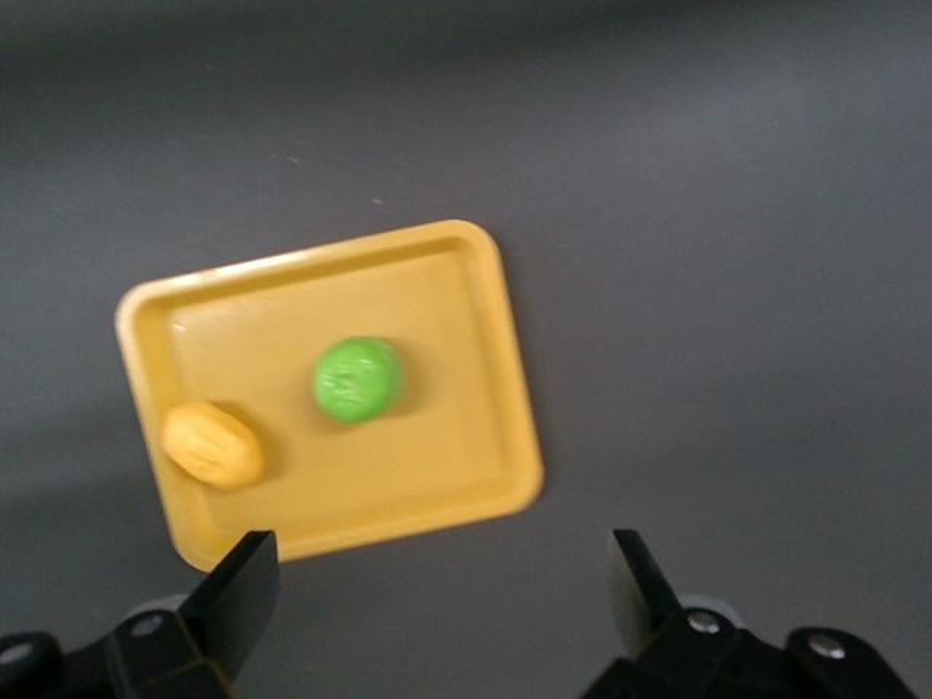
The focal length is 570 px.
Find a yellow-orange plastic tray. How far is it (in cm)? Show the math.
Location: (235, 335)
Opposite edges: (145, 436), (518, 358)
Apparent size = √((518 - 145)² + (436 - 358)²) = 381 px
True size ≈ 33.0 cm
Distance = focal length × true size / apparent size = 570 × 33.0 / 381 = 49.4 cm
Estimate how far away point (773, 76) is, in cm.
50.8
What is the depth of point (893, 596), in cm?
55.7
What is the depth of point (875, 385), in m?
0.537
